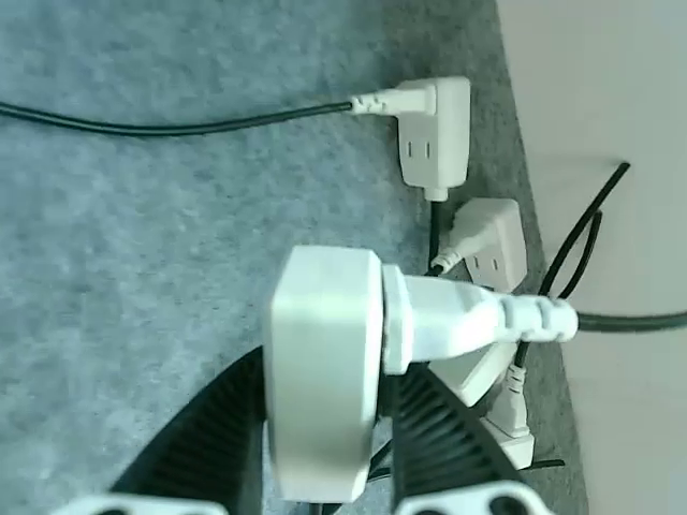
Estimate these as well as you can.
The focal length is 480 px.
Question: distance camera the pale wall seen at (601, 87)
Give it in centimetres. Leave out the unit.
Answer: 25.3

Question: distance camera the surface at (131, 191)
Give it in centimetres. Leave out the unit.
Answer: 16.5

Question: distance camera the white two-prong plug seen at (462, 323)
Give it in centimetres. Leave out the unit.
Answer: 10.9

Question: distance camera the white outlet socket seen at (323, 323)
Give it in centimetres. Leave out the unit.
Answer: 9.7

Question: distance camera the surface at (666, 377)
Give it in centimetres. Leave out the unit.
Answer: 30.7

Question: distance camera the surface at (156, 215)
Give it in centimetres. Leave out the unit.
Answer: 17.1

